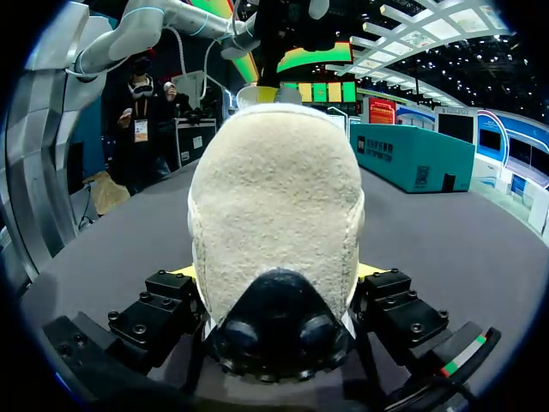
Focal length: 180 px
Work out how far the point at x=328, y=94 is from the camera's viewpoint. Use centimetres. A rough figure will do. 597 cm
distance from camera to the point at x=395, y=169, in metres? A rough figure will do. 0.35 m
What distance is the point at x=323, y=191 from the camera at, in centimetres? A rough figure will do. 6 cm
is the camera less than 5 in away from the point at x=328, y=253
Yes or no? yes
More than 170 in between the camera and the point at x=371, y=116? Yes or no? yes
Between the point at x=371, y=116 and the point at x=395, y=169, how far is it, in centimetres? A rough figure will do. 715 cm
